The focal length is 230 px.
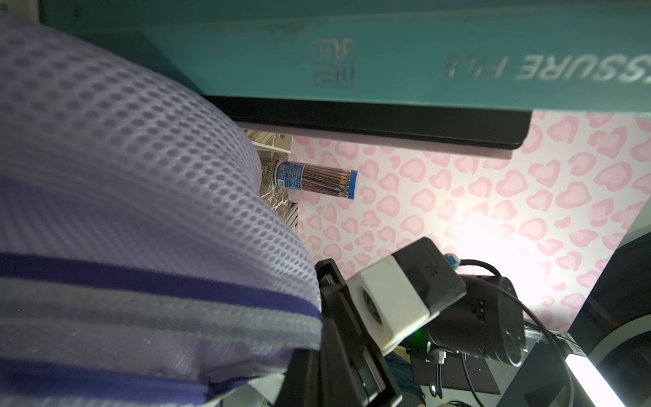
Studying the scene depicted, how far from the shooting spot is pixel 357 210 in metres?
0.78

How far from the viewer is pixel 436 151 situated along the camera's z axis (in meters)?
0.15

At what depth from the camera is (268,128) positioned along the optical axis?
17.2 centimetres

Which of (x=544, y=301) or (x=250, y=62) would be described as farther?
(x=544, y=301)

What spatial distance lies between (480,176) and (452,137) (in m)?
0.64

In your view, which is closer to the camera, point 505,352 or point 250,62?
point 250,62

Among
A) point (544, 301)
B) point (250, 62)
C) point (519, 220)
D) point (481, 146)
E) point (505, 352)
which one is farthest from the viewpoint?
point (544, 301)

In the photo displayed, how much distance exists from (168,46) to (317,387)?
0.366ft

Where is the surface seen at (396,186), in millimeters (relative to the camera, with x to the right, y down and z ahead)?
(247, -49, 715)

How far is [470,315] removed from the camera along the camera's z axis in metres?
0.19

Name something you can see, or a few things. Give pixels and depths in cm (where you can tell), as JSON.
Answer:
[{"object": "laundry bag", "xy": [133, 197]}, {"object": "teal folder", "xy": [352, 53], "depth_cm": 6.2}]

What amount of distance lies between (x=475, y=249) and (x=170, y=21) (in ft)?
2.87

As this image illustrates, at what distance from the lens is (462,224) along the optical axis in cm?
70.7

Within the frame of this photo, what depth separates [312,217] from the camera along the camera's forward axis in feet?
2.73

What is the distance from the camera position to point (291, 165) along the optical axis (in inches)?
22.48

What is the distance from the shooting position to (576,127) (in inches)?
21.71

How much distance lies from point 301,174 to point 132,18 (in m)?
0.48

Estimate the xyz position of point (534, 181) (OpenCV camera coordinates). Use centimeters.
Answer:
(58.8, -5.6, 61.6)
